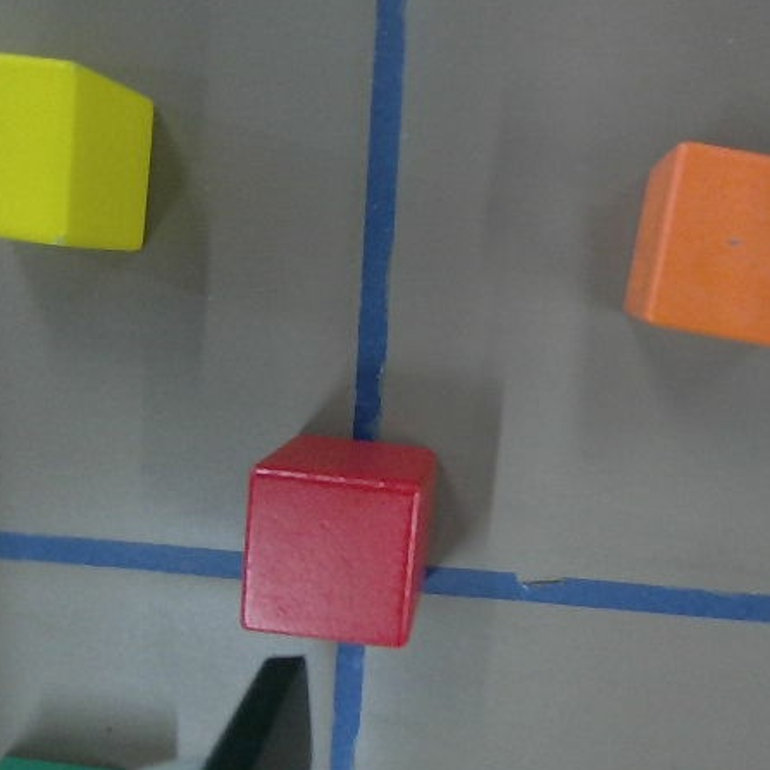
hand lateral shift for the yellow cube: left by 12.9cm
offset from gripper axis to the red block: left by 5.2cm; up by 1.6cm
